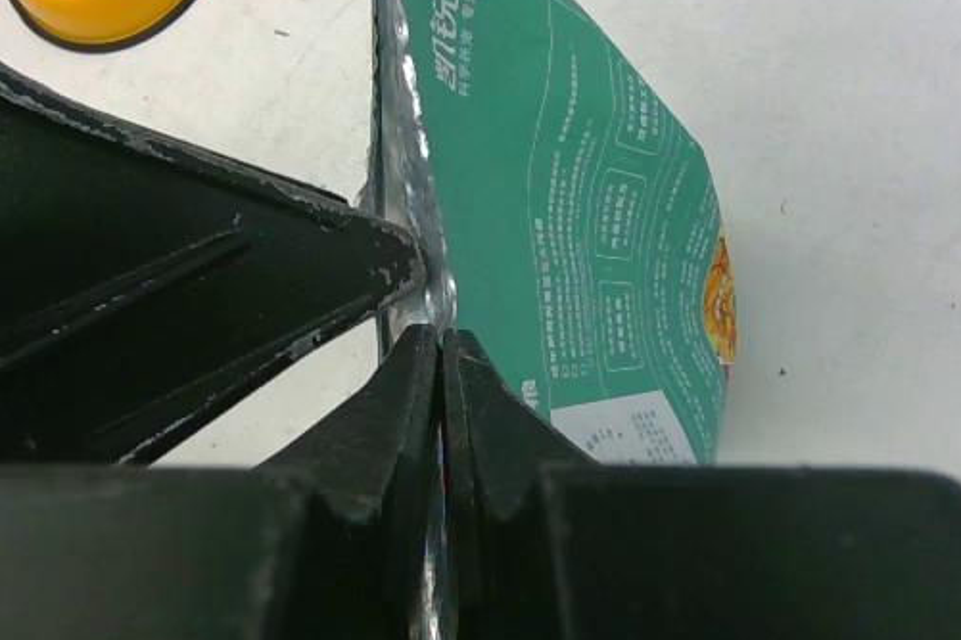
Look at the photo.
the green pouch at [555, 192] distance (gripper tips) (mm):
76
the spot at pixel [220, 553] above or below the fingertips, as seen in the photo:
below
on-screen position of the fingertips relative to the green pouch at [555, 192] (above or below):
below
